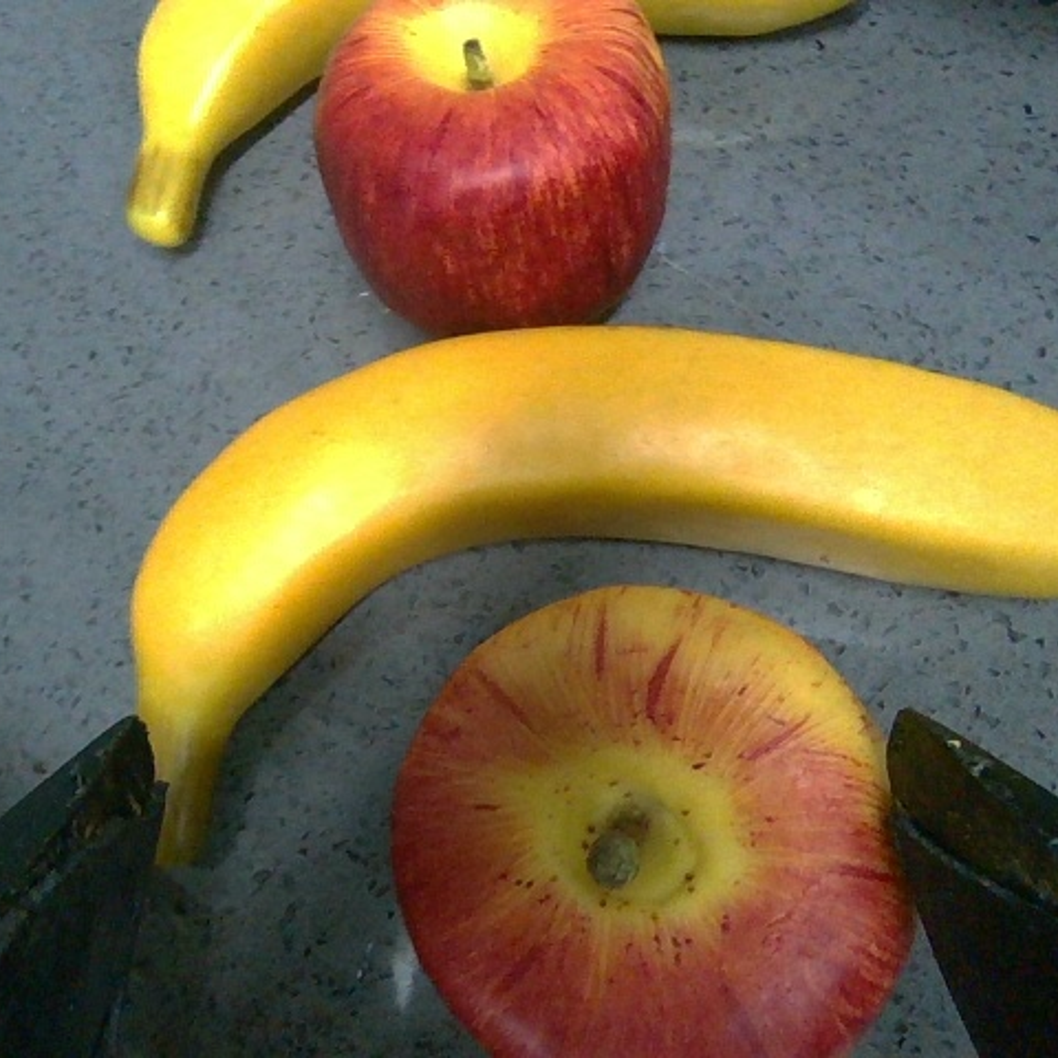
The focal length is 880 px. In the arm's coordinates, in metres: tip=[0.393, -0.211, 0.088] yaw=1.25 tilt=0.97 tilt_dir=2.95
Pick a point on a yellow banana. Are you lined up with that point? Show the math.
Yellow banana: at (600, 474)
Where the gripper would land if lowered straight down: (505, 747)
Gap right in the picture ≈ 0.016 m
Gap up in the picture ≈ 0.051 m
Picture right, in the arm's axes = (cos(yaw), sin(yaw)) = (cos(1.25), sin(1.25)) = (0.315, 0.949)
Picture up, in the arm's axes = (-sin(yaw), cos(yaw)) = (-0.949, 0.315)
Move = gap right × picture right + gap up × picture up = 0.016 × (0.315, 0.949) + 0.051 × (-0.949, 0.315) = (-0.043, 0.031) m
New position = tip + move = (0.393, -0.211) + (-0.043, 0.031) = (0.350, -0.180) m
Distance to move = √((-0.043)² + 0.031²) = 0.053 m
Lined up (within 0.02 m)? 0.053 ≥ 0.02, so no
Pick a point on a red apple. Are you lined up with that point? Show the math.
Red apple: at (657, 825)
Where the gripper would land if lowered straight down: (505, 747)
Gap right in the picture ≈ 0.019 m
Gap up in the picture ≈ -0.010 m
Picture right, in the arm's axes = (cos(yaw), sin(yaw)) = (cos(1.25), sin(1.25)) = (0.315, 0.949)
Picture up, in the arm's axes = (-sin(yaw), cos(yaw)) = (-0.949, 0.315)
Move = gap right × picture right + gap up × picture up = 0.019 × (0.315, 0.949) + (-0.010) × (-0.949, 0.315) = (0.015, 0.015) m
New position = tip + move = (0.393, -0.211) + (0.015, 0.015) = (0.408, -0.196) m
Distance to move = √(0.015² + 0.015²) = 0.021 m
Lined up (within 0.02 m)? 0.021 ≥ 0.02, so no
